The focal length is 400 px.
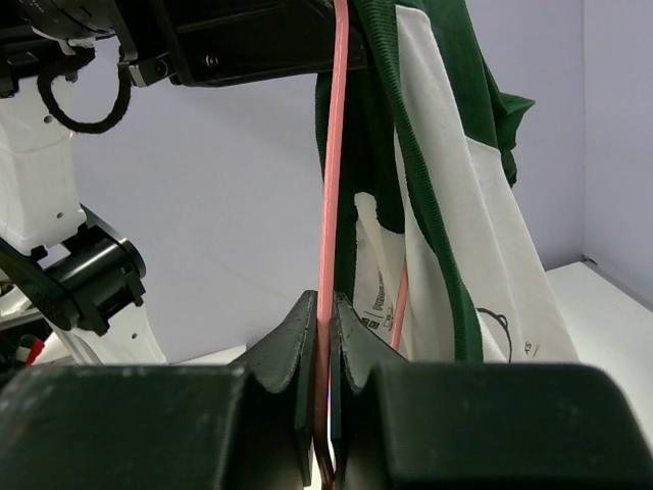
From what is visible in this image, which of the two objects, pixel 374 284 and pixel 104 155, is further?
pixel 104 155

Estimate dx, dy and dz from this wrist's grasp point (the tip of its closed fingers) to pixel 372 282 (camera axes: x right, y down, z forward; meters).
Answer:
(0.024, -0.002, 0.043)

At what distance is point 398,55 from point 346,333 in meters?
0.107

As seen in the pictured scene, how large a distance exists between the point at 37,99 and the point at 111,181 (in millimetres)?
422

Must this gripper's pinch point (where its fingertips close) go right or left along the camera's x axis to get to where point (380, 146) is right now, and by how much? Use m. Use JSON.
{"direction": "right", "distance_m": 0.024}

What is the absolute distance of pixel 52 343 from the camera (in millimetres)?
1004

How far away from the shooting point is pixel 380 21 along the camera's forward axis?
14.3cm

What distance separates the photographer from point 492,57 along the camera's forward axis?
0.651 metres

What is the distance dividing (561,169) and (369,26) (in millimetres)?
751

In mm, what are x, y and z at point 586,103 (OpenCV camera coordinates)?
(461, -245, 696)

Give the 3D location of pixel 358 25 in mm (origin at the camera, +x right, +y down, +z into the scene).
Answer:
(13, -79, 144)

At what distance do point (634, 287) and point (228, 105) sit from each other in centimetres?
76.7

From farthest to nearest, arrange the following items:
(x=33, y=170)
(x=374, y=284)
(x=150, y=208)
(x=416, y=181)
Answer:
(x=150, y=208) > (x=33, y=170) > (x=374, y=284) > (x=416, y=181)

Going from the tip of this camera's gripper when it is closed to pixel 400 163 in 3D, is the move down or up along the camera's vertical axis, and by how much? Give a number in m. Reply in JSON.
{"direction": "up", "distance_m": 0.053}

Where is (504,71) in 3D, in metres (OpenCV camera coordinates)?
(0.302, -0.285, 0.663)

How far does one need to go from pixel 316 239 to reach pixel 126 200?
34.1 centimetres

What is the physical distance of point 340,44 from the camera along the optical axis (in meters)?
0.135

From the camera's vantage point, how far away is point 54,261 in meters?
0.392

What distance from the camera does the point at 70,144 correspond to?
329 millimetres

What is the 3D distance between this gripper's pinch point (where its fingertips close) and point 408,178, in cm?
5.8

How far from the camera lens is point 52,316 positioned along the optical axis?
385 millimetres

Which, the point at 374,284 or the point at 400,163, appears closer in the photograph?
the point at 400,163

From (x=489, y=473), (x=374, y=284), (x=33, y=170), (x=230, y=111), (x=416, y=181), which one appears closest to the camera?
(x=489, y=473)

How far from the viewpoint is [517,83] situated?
673mm

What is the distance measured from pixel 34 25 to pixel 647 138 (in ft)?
2.446

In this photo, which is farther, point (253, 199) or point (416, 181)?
point (253, 199)

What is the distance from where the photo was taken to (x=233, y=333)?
83.5 centimetres
